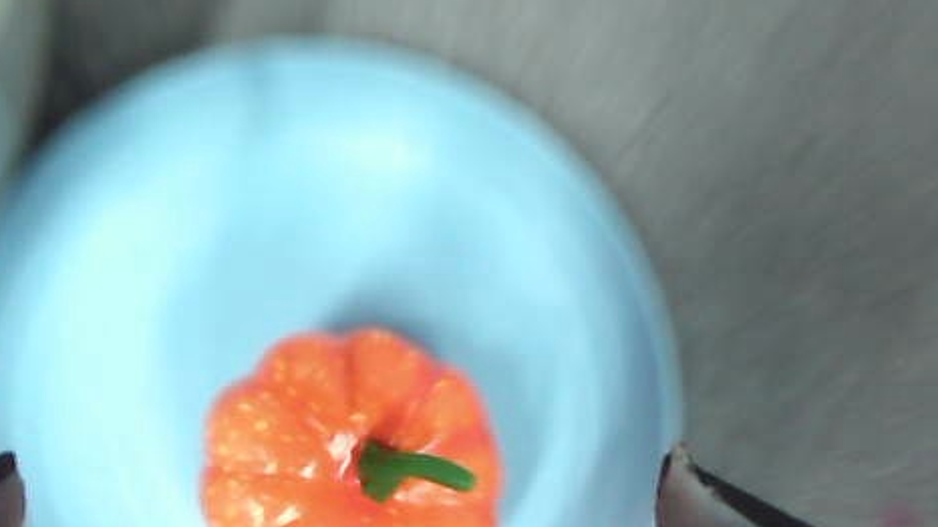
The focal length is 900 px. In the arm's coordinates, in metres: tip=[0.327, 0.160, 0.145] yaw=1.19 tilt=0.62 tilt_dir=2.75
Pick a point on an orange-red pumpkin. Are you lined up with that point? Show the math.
Orange-red pumpkin: pixel (349, 483)
Spot straight below the gripper: (337, 498)
Offset right in the picture: about 0.003 m
Offset up in the picture: about 0.003 m
Picture right, in the arm's axes = (cos(yaw), sin(yaw)) = (cos(1.19), sin(1.19)) = (0.372, 0.928)
Picture up, in the arm's axes = (-sin(yaw), cos(yaw)) = (-0.928, 0.372)
Move = offset right * picture right + offset up * picture up = 0.003 * (0.372, 0.928) + 0.003 * (-0.928, 0.372) = (-0.002, 0.004) m
Goal = tip + move = (0.327, 0.160) + (-0.002, 0.004) = (0.325, 0.164) m
Distance to move = sqrt((-0.002)^2 + 0.004^2) = 0.004 m
Lined up (within 0.02 m)? 0.004 < 0.02, so yes
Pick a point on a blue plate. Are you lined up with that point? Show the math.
Blue plate: pixel (129, 246)
Spot straight below the gripper: (337, 498)
Offset right in the picture: about -0.063 m
Offset up in the picture: about 0.076 m
Picture right, in the arm's axes = (cos(yaw), sin(yaw)) = (cos(1.19), sin(1.19)) = (0.372, 0.928)
Picture up, in the arm's axes = (-sin(yaw), cos(yaw)) = (-0.928, 0.372)
Move = offset right * picture right + offset up * picture up = -0.063 * (0.372, 0.928) + 0.076 * (-0.928, 0.372) = (-0.094, -0.030) m
Goal = tip + move = (0.327, 0.160) + (-0.094, -0.030) = (0.233, 0.130) m
Distance to move = sqrt((-0.094)^2 + (-0.030)^2) = 0.099 m
Lined up (within 0.02 m)? 0.099 >= 0.02, so no
